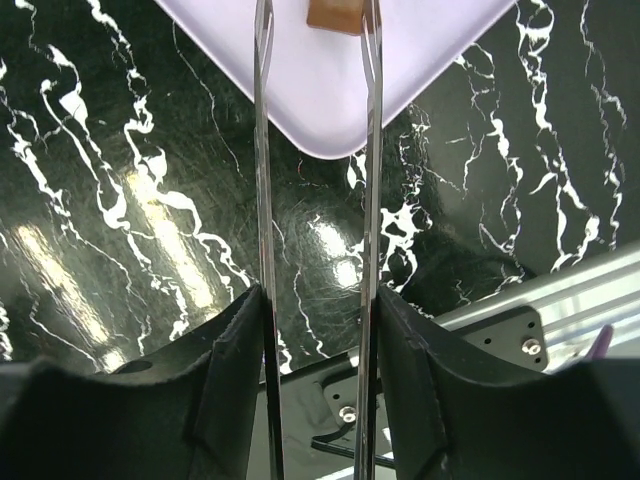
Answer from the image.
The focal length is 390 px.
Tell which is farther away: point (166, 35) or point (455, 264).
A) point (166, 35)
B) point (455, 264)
B
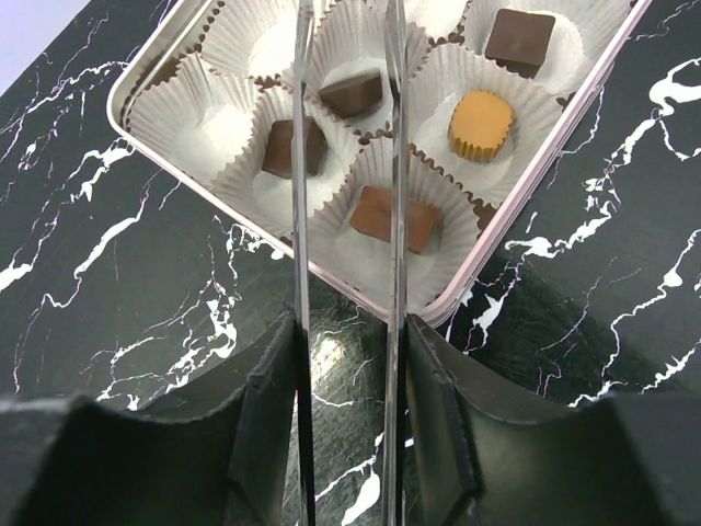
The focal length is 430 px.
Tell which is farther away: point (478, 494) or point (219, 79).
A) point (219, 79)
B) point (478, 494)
A
